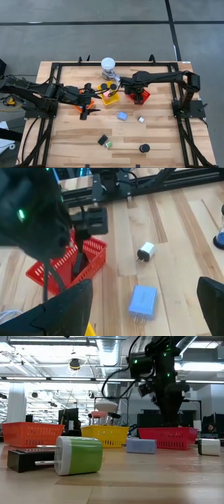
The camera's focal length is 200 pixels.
Question: What's the camera depth reading for point (148, 171)? Report lengths in millimetres. Answer in a sentence.
Answer: The camera sees point (148, 171) at a depth of 712 mm.

Question: Depth of point (54, 317) from the viewer? Report lengths in millimetres. Answer in a sentence.
Answer: Seen from the camera, point (54, 317) lies at a depth of 65 mm.

Question: Does the camera see point (74, 184) at a greater distance than point (88, 309)?
Answer: yes

